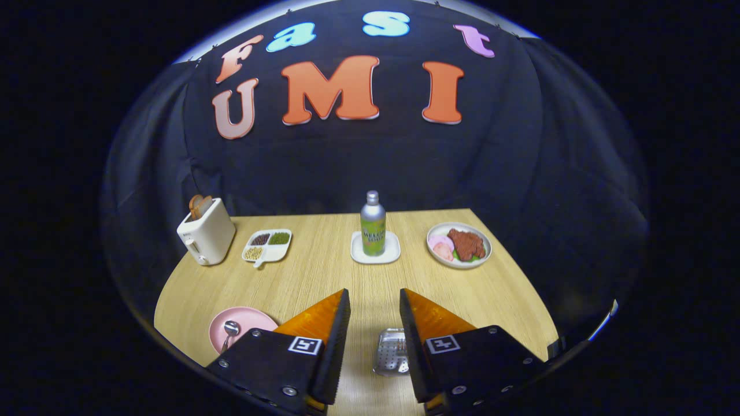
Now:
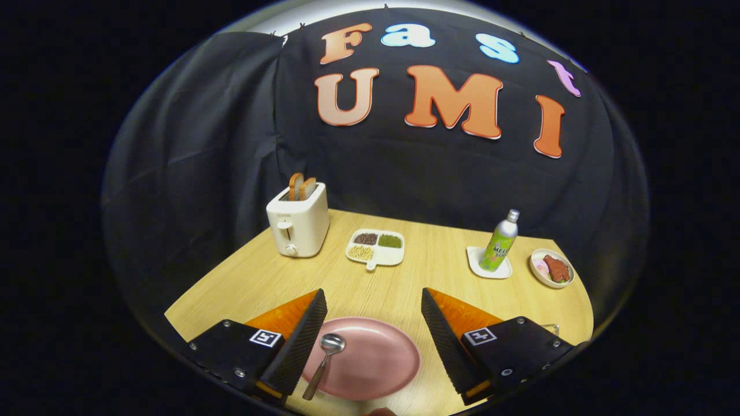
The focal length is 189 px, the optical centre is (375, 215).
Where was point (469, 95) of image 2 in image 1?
[340, 81]
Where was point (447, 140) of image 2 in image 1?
[326, 130]
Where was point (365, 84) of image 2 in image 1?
[247, 95]
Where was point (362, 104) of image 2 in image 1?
[248, 115]
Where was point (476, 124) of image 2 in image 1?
[350, 108]
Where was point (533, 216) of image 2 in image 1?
[441, 187]
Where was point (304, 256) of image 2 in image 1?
[214, 263]
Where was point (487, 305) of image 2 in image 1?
[364, 294]
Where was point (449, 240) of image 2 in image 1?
[338, 228]
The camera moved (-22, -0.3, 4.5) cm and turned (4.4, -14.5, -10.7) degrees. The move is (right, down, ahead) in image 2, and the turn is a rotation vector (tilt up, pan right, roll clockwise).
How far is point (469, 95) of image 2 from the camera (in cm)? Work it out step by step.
Match in image 1: (340, 81)
Lens distortion: too large to triangulate
Depth: about 46.2 cm
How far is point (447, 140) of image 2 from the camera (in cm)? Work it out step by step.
Match in image 1: (326, 130)
Lens distortion: too large to triangulate
Depth: about 57.9 cm
